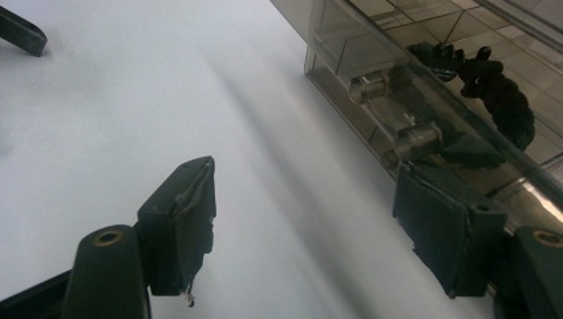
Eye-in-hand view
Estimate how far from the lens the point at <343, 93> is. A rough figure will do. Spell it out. Twenty centimetres.
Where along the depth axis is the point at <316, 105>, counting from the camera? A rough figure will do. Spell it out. Twenty-two centimetres.
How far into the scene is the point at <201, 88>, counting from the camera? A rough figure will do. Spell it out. Twenty-two centimetres.
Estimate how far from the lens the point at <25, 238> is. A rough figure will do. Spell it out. Fifteen centimetres.
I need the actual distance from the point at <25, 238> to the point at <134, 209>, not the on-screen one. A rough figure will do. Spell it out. Five centimetres.
